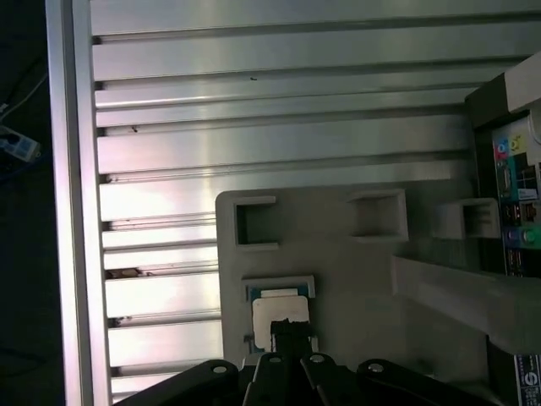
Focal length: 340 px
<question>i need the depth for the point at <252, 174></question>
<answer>That's 0.282 metres.</answer>
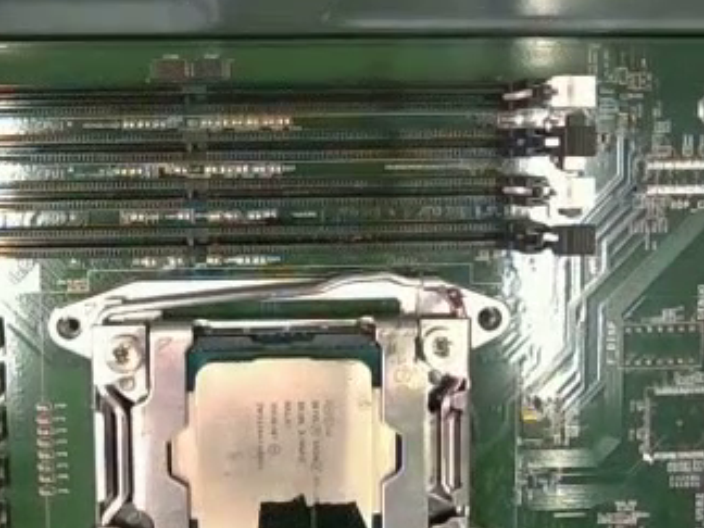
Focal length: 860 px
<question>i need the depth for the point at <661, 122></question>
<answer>That's 0.204 metres.</answer>
